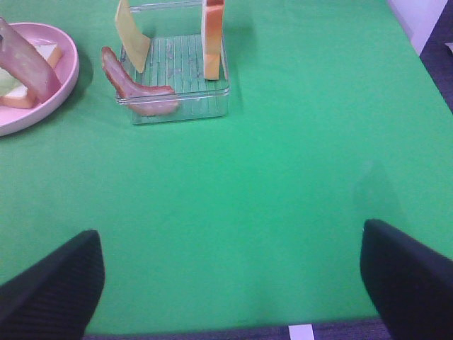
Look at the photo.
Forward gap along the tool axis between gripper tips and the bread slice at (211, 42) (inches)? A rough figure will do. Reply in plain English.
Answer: Depth-wise, along the approach, the bread slice at (211, 42) lies in front of the fingers by 14 inches.
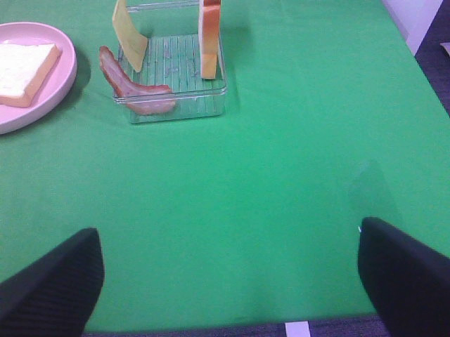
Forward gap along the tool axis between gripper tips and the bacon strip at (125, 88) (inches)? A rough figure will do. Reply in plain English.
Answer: Depth-wise, along the approach, the bacon strip at (125, 88) lies in front of the fingers by 13 inches.
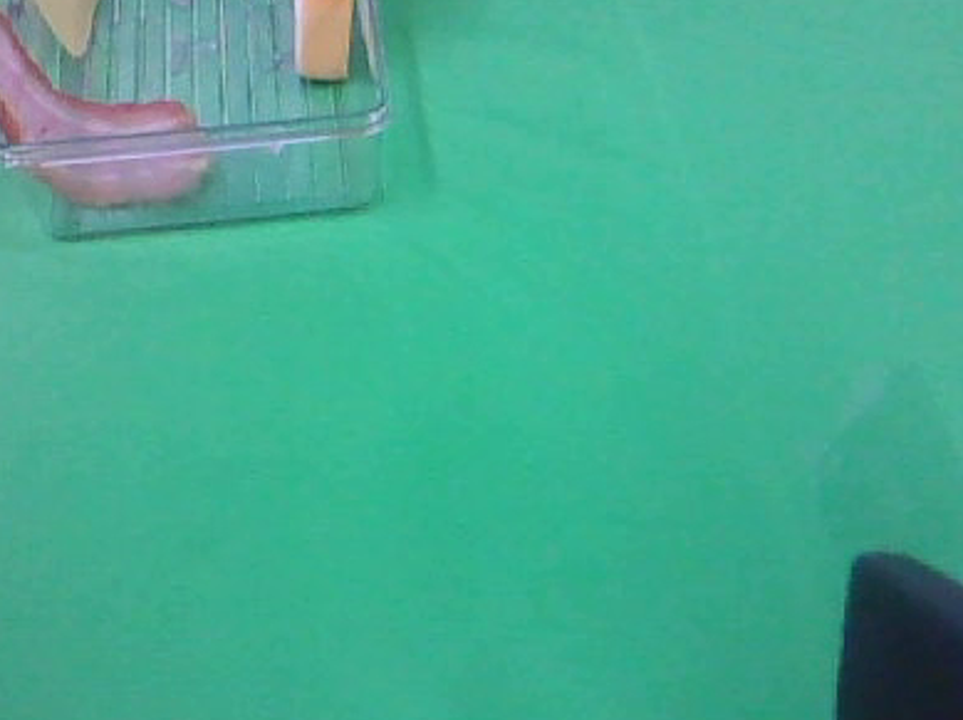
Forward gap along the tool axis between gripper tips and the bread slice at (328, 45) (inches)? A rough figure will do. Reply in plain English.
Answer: Depth-wise, along the approach, the bread slice at (328, 45) lies in front of the fingers by 15 inches.
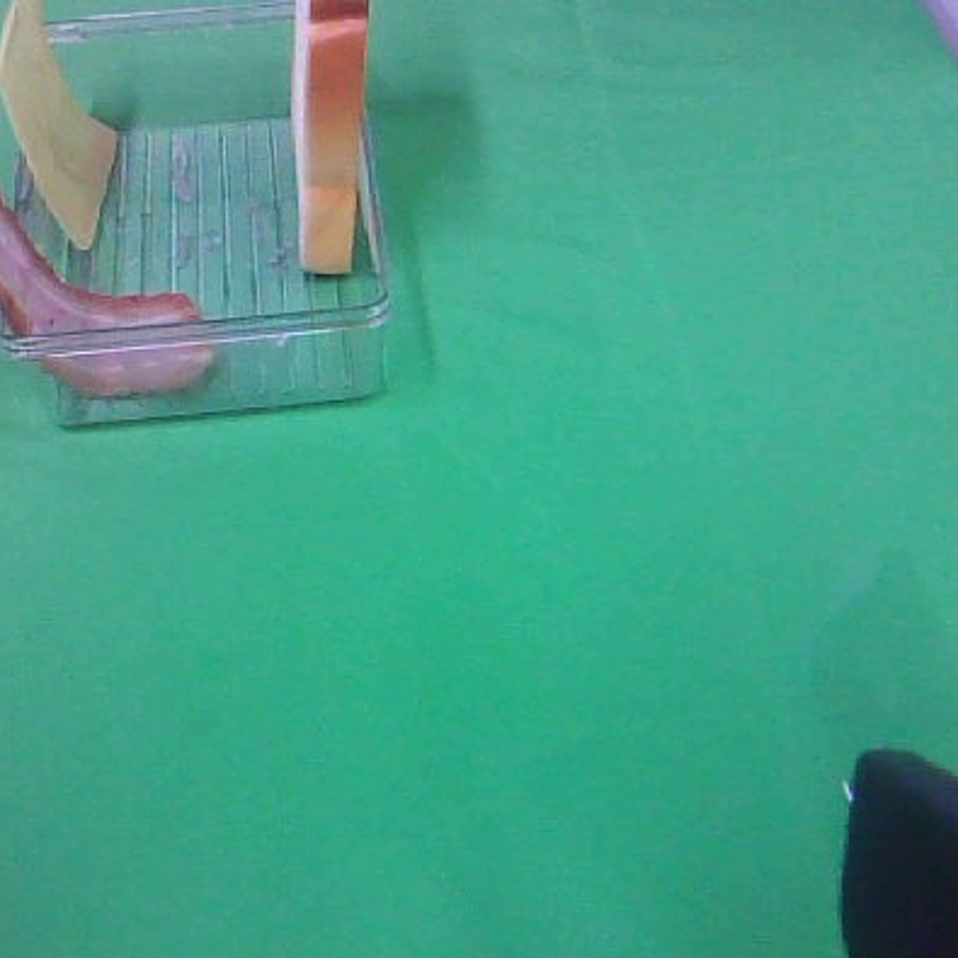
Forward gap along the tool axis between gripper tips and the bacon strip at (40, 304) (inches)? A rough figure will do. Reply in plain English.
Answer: Depth-wise, along the approach, the bacon strip at (40, 304) lies in front of the fingers by 13 inches.
